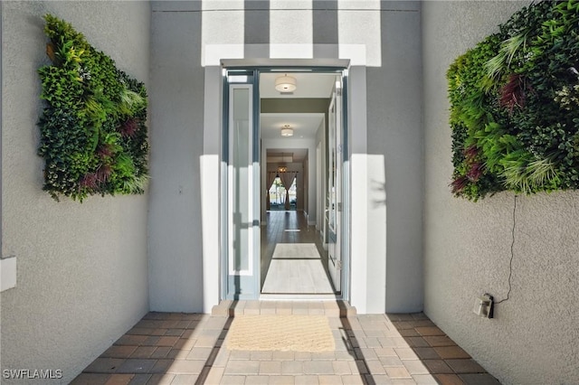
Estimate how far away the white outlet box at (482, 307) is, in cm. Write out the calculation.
Endpoints: (485, 293), (485, 318)
Actual span ≈ 15.4 cm
Apparent span = 318 - 293 = 25 px
Focal length ≈ 320 px
Depth = focal length * actual span / apparent span = 320 * 15.4 / 25 = 197.1 cm
